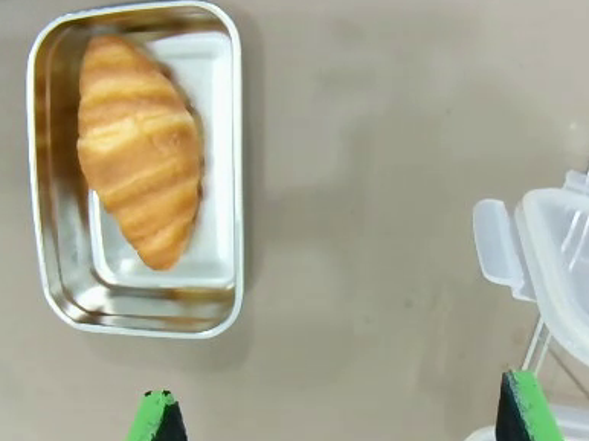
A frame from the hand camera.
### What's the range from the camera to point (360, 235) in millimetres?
Approximately 340 mm.

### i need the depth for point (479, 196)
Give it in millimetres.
Approximately 325 mm.

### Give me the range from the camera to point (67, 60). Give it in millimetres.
Approximately 341 mm.

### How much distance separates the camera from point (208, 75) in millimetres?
Approximately 336 mm.

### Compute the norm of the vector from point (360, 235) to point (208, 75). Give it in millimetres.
Approximately 138 mm.

